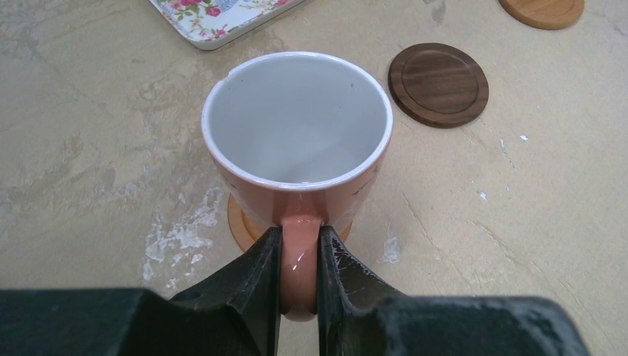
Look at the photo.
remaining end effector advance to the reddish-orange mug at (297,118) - 6.3 centimetres.
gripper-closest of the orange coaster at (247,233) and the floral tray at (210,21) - The orange coaster.
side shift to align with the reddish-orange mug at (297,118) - Left: 0.4 centimetres.
